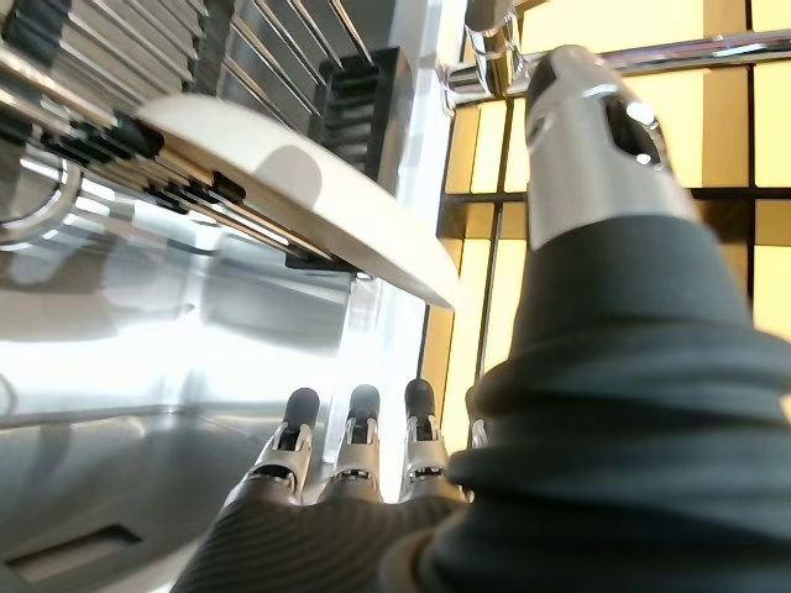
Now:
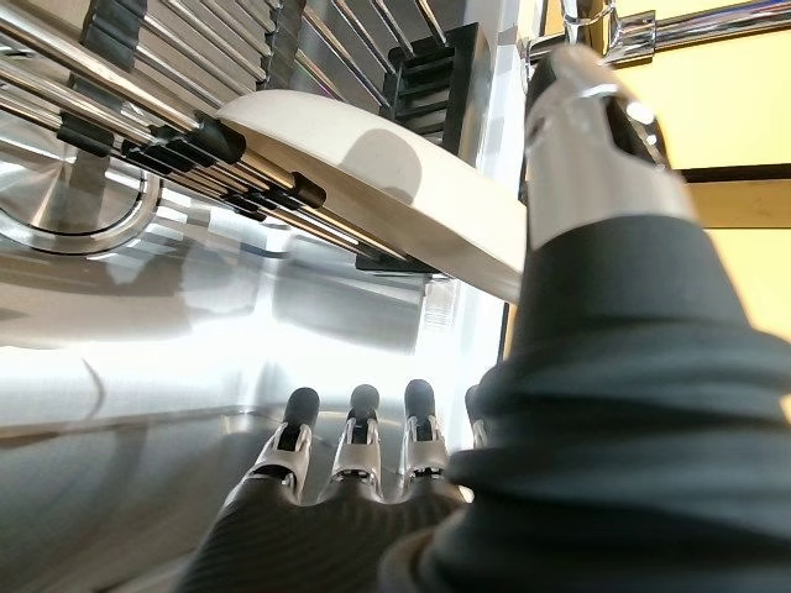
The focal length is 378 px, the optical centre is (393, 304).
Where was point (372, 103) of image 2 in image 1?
[303, 110]
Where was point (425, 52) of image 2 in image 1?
[353, 68]
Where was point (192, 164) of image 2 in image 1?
[110, 158]
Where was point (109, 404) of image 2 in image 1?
[22, 406]
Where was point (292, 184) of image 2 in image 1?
[211, 182]
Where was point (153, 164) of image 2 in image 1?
[71, 156]
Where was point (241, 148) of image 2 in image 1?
[159, 146]
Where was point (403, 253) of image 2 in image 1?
[329, 253]
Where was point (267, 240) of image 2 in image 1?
[196, 237]
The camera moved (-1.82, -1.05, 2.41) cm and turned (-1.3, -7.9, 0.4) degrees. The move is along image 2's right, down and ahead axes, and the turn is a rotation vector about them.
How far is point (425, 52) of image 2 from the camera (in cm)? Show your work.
Same point in image 1: (353, 68)
Lens distortion: small
Corrected for the turn = (353, 68) rotated by (1.3, 7.9, -0.4) degrees = (403, 57)
Parallax in x = 403 - 425 = -22 px
Pixels from centre = 403 - 393 = 10 px
Depth = (focal length * move right - pixels from centre * move ahead) / parallax = (378 * (-1.82) - 10 * 2.41) / (-22) = (-687.96 - 24.1) / (-22) = -712.06 / (-22) = 32.4 cm
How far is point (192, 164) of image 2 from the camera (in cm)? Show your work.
Same point in image 1: (110, 158)
Lens distortion: small
Corrected for the turn = (110, 158) rotated by (1.3, 7.9, -0.4) degrees = (181, 163)
Parallax in x = 181 - 192 = -11 px
Pixels from centre = 181 - 393 = -212 px
Depth = (focal length * move right - pixels from centre * move ahead) / parallax = (378 * (-1.82) - (-212) * 2.41) / (-11) = (-687.96 - (-510.92)) / (-11) = -177.04 / (-11) = 16.1 cm
